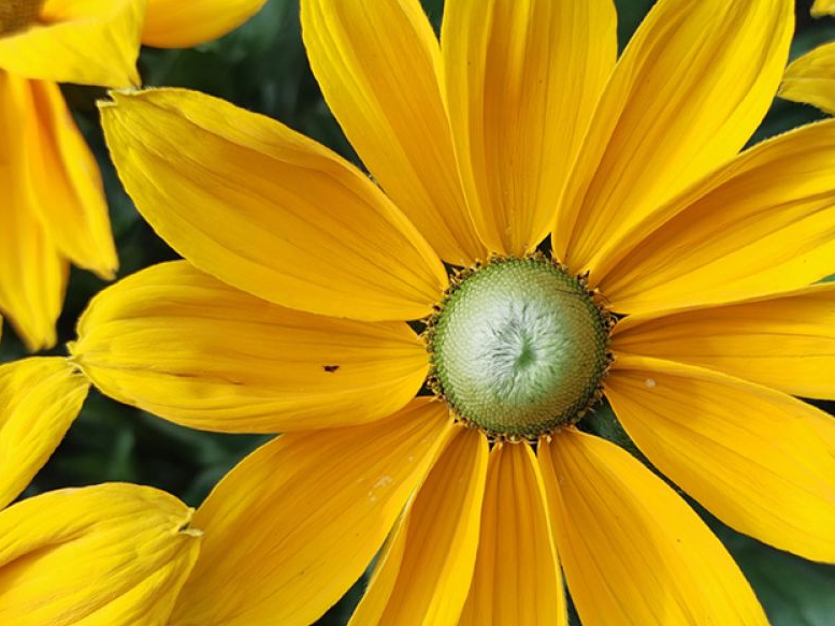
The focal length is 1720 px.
### How far do you reckon the dome-shaped green disc at (518, 347) is from the yellow flower at (521, 332)? Measure in cm.
0.2 cm

### Would you say the dome-shaped green disc at (518, 347) sits under 50 cm away from the camera? Return a boolean.
true

### What distance separates the yellow flower at (521, 332) from the camera? Measure in cm.
20.1 cm

### Give me the range from the camera to pixel (603, 510). Measure in cm.
20.7 cm

### What distance is pixel (423, 306) from the camera at? Measure in cm.
21.1 cm

